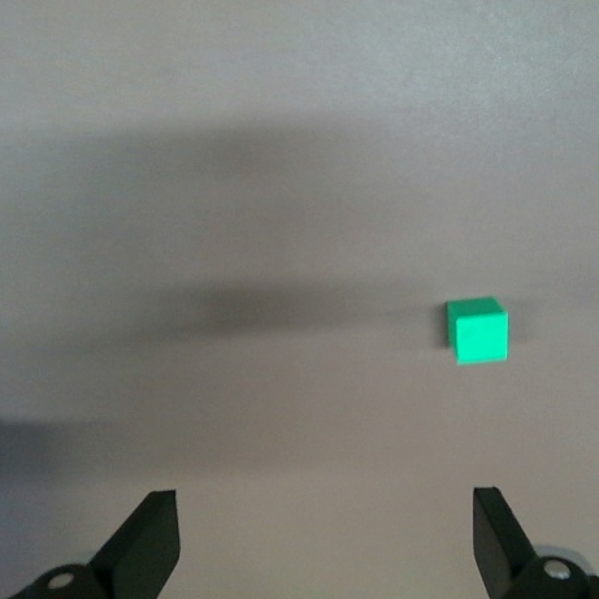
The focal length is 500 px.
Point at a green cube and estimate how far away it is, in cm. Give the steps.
Position in the image: (476, 331)
Opposite edges: (475, 298), (481, 362)
Size in the image = √((481 − 475)² + (362 − 298)²) = 64 px
True size ≈ 4.8 cm
Depth = focal length × true size ÷ size in the image = 500 × 4.8 ÷ 64 = 37.5 cm
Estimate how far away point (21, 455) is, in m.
0.421
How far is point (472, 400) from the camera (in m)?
0.407
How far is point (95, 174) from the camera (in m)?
0.332
